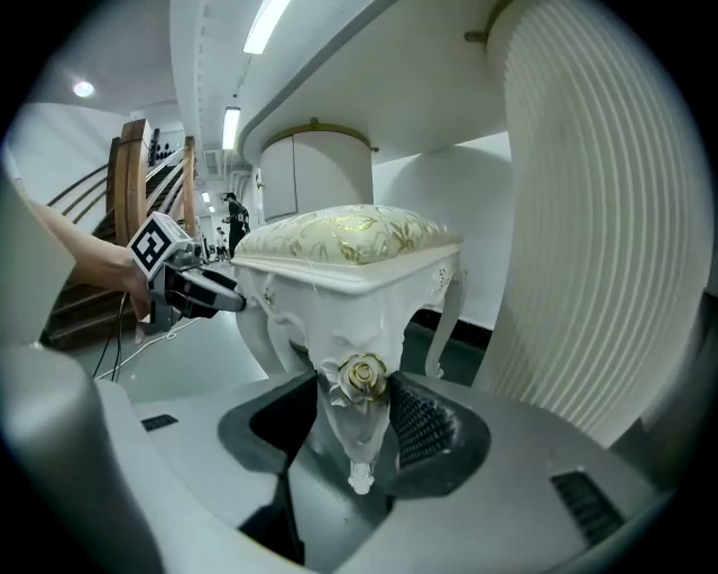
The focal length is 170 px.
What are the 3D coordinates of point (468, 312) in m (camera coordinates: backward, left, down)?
(-0.586, -0.426, 0.099)

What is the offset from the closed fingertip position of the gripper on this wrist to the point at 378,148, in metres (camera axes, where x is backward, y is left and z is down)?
(-0.399, -0.078, -0.550)

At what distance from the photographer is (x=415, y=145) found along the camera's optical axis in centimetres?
46.9

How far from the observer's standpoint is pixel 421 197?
0.61m

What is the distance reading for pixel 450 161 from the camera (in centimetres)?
47.9

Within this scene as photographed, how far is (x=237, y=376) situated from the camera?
19.50 inches

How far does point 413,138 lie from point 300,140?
1.148ft

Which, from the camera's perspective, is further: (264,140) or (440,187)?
(440,187)

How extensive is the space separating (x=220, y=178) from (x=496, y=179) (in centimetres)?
542.7

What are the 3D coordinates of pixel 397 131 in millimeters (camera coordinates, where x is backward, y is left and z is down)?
(-392, -116, -463)

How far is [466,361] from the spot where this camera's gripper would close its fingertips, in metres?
0.58

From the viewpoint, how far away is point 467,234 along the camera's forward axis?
0.52m

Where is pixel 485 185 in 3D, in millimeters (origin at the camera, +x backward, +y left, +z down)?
(-423, -409, -328)

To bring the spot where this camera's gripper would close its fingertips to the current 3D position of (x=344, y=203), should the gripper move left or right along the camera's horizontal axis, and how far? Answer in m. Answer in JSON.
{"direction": "left", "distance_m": 0.031}

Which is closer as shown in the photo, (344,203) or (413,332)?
(344,203)

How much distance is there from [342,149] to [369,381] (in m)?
0.54

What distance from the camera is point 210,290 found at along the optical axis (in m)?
0.18

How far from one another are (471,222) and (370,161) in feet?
1.32

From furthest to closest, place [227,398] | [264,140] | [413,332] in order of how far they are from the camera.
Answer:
1. [413,332]
2. [264,140]
3. [227,398]

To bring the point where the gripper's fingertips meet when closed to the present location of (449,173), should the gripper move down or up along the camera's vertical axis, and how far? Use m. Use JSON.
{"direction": "up", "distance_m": 0.461}

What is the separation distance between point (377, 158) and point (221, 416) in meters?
0.81

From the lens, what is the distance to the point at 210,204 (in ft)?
14.92

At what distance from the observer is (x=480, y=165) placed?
1.344 ft

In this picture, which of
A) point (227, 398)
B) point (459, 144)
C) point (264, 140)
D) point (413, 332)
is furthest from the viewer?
point (413, 332)

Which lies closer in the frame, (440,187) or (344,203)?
(344,203)

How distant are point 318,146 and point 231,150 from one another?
3626 mm

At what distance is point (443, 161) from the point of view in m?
0.50
